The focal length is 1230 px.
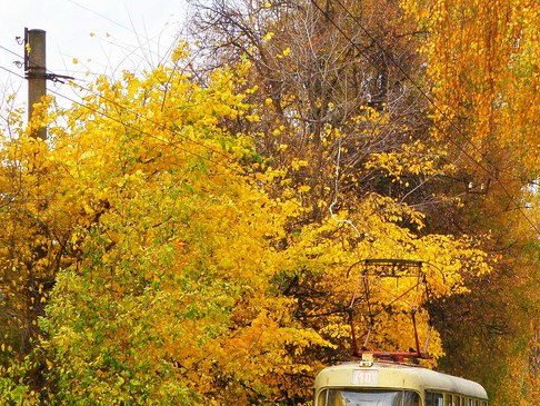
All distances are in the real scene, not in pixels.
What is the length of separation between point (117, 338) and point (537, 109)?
6.90m

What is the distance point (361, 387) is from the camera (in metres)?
21.3

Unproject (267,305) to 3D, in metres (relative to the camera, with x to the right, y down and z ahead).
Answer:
(-0.04, 1.79, 21.54)

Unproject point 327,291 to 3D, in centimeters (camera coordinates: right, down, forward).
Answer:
(117, 181, 2497)

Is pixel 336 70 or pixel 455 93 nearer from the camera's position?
pixel 455 93

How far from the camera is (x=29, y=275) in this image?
18.5 m

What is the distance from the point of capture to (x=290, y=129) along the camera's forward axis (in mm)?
31139

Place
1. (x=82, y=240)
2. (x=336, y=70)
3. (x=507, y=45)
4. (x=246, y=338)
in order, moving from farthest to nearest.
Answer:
(x=336, y=70) → (x=246, y=338) → (x=82, y=240) → (x=507, y=45)

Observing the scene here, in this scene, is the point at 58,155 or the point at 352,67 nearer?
the point at 58,155

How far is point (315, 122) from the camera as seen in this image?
29054 mm

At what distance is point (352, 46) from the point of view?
32321 mm

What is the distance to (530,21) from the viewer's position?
1297 centimetres

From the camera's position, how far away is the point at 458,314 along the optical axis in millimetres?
31214

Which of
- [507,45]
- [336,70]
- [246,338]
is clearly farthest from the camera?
[336,70]

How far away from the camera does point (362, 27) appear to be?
33044mm

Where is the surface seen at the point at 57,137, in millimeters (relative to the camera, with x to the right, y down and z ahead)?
(-3294, -1020, 19409)

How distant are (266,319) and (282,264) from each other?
41.3 inches

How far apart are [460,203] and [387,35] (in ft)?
17.1

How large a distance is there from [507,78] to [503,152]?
58.7 feet

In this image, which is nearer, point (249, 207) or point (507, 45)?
point (507, 45)

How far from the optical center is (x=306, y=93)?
3035 centimetres

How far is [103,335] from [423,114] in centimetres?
1504

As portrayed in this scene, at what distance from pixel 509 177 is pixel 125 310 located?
18771 mm
